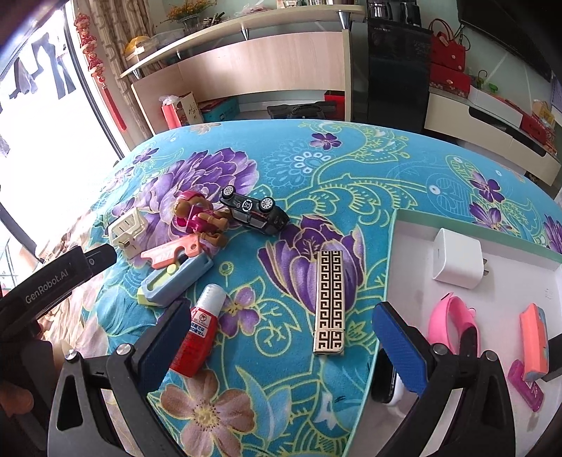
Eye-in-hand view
Of the blue-yellow holder seen at (176,278) and the spot at (329,321), the one nearer the lens is the spot at (329,321).
A straight line from the white tray seen at (415,253) to the patterned rectangular case seen at (330,306) would be 0.09m long.
Comparing the white tray seen at (415,253) with the red glue bottle seen at (202,334), the nearer to the camera is the red glue bottle.
The estimated depth of the patterned rectangular case seen at (330,306) from the camera is 0.14m.
Measured from the camera, the farther of the white charger seen at (457,258) and the cream plastic clip seen at (126,229) is the cream plastic clip.
By my estimate, the orange utility knife seen at (174,251) is 0.18m from the camera.
Between the black toy car seen at (255,209) and the spot at (458,259), the one closer to the camera is the spot at (458,259).
Relative to the camera, the spot at (411,321) sits at a depth of 0.13m.
